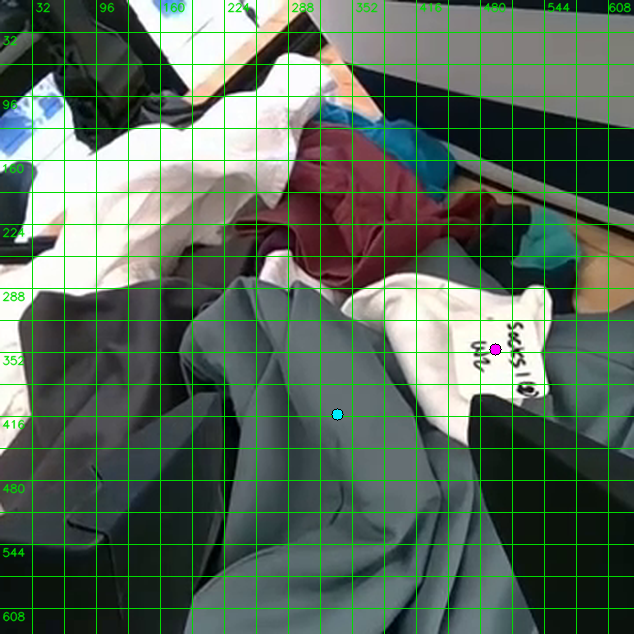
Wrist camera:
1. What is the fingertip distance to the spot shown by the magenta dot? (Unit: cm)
~15.1 centimetres
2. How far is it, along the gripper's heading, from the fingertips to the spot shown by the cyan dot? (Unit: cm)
~11.0 centimetres
